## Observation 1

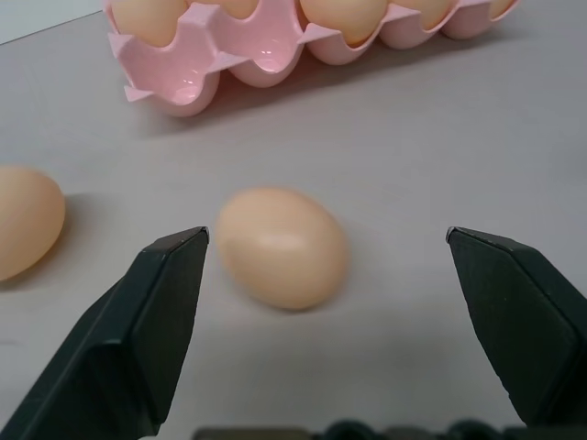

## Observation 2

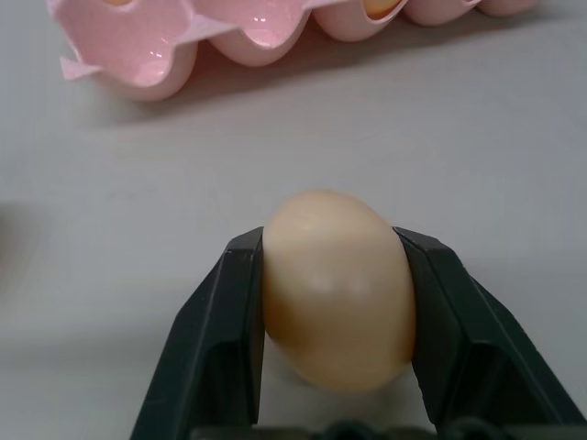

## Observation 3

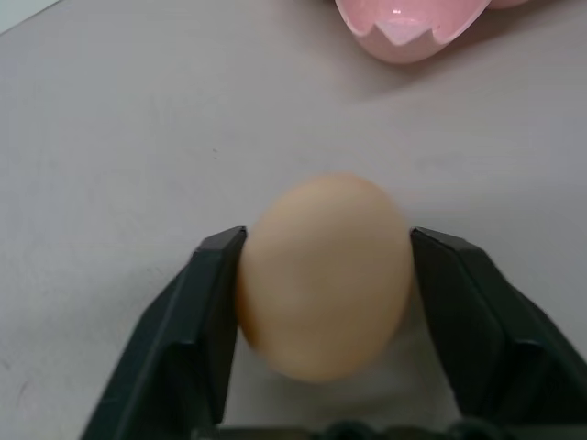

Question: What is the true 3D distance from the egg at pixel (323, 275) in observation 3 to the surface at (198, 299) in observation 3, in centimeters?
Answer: 2.7 cm.

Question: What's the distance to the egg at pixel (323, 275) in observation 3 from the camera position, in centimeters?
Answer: 7.9 cm.

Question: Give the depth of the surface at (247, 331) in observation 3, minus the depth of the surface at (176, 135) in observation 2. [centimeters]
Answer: -5.9 cm.

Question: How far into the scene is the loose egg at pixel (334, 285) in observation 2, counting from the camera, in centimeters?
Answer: 7.7 cm.

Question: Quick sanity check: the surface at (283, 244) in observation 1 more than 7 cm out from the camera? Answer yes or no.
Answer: Yes.

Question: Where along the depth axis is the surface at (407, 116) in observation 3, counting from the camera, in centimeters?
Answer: 12.7 cm.

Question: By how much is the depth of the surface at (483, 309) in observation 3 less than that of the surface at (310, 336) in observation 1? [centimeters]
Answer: 6.1 cm.

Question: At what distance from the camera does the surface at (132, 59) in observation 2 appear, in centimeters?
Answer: 14.5 cm.

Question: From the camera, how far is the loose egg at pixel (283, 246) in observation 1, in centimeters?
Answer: 11.7 cm.

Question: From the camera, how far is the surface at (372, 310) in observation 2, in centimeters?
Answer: 7.6 cm.

